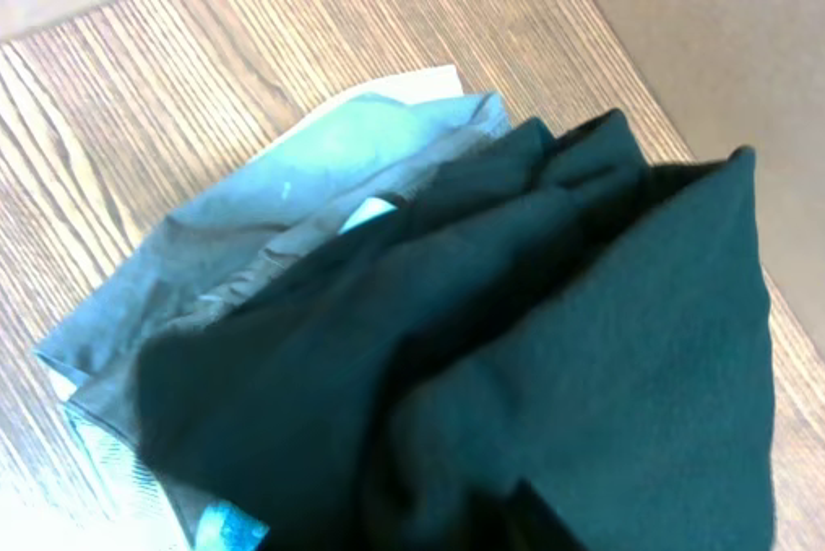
The left/right displacement of the grey garment located at [223, 244] relative to the tool tip is 0.098 meters left.
The estimated depth of the grey garment located at [223, 244] from the camera is 0.252 meters.
